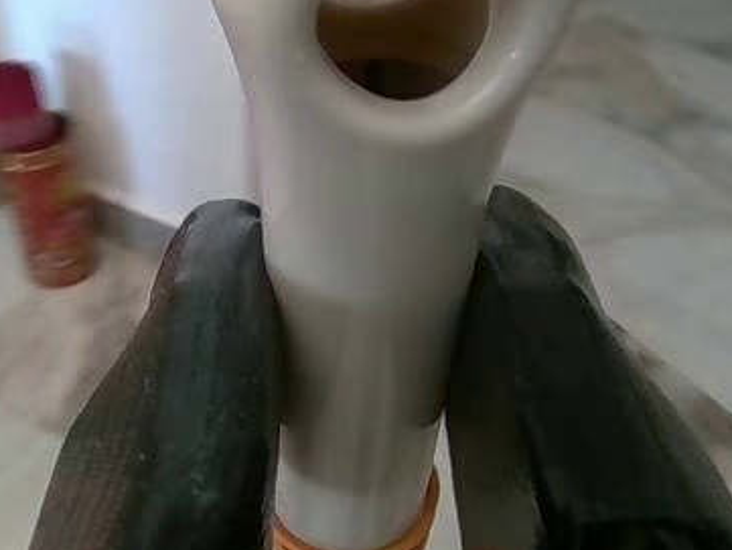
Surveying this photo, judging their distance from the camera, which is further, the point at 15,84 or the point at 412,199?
the point at 15,84

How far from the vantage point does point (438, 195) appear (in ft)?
0.227

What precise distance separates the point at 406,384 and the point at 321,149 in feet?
0.103

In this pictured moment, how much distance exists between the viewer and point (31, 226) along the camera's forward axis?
3.431 ft

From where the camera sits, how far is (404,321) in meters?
0.080

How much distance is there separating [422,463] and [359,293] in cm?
3.5

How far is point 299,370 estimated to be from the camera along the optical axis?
85 mm

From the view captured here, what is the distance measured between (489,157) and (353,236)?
1.3 cm

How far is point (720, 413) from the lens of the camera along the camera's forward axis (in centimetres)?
107.2

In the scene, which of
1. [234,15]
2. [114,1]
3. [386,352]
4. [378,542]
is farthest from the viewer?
[114,1]

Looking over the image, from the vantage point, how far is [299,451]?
0.313 ft

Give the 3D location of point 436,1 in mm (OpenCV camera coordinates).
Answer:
(6, -22, 67)

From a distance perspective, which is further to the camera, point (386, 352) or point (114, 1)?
point (114, 1)

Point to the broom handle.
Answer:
[390,63]

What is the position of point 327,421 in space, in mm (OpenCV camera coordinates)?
(-4, 16, 90)

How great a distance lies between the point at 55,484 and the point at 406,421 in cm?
3.9

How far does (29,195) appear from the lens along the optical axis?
0.999 meters

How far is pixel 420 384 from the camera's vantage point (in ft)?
0.290
